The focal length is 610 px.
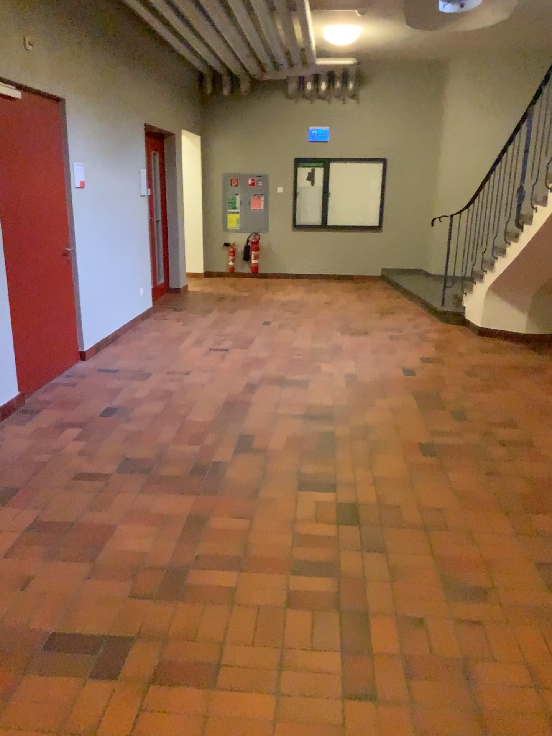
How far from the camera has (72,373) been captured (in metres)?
4.97

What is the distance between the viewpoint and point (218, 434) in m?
3.88

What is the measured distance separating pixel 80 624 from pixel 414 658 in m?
1.16

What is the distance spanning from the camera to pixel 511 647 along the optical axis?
2090 mm

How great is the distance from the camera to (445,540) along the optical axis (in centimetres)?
272

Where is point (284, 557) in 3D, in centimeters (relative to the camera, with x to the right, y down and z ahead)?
(4, 84, 259)

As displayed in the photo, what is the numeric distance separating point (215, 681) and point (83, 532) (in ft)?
3.53

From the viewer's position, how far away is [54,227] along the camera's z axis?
15.7ft

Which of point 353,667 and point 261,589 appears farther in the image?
point 261,589

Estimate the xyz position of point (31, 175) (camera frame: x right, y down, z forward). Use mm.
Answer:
(-1743, -1323, 4375)

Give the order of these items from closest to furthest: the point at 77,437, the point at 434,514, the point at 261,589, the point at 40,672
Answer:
the point at 40,672
the point at 261,589
the point at 434,514
the point at 77,437

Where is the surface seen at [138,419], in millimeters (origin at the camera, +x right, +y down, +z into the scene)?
(-914, 400, 4078)

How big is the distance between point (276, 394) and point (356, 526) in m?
1.90

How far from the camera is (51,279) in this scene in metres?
4.78

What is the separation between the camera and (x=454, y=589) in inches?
93.8

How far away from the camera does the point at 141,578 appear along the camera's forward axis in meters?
2.43

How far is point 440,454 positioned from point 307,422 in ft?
2.98

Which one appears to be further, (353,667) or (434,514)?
(434,514)

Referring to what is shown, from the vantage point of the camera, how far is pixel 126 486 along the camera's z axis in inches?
125

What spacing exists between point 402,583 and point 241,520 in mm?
817

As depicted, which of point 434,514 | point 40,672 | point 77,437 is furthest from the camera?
point 77,437

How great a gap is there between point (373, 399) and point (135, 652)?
283 centimetres
